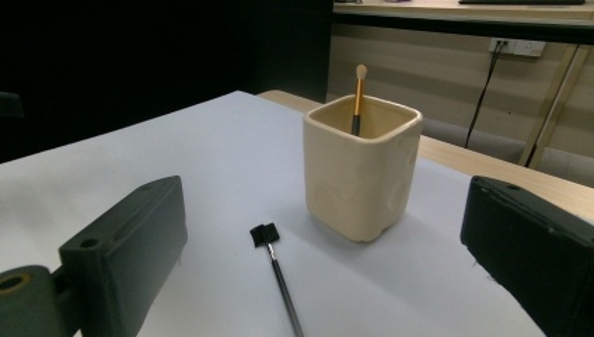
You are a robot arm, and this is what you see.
Question: what depth is the thin orange-handled brush seen at x=359, y=94 at
(in m)
Answer: about 0.294 metres

Question: I want to know how far the cream square cup seen at x=360, y=166 is from the black brush seen at x=276, y=270. (in m)
Answer: about 0.113 metres

Question: In this picture, how far from the camera is the black brush seen at x=276, y=270? (in m)
Answer: about 0.258 metres

Question: Can you see whether the spot at x=348, y=17 or the cream square cup seen at x=360, y=166 is farther from the camera?
Answer: the spot at x=348, y=17

Question: What is the true 3D distance from the thin orange-handled brush seen at x=359, y=94 to the spot at x=580, y=207? (in m)
Answer: about 0.285 metres

Question: Could you estimate how far the spot at x=153, y=284 is from the camera? (in m)
Answer: about 0.072 metres

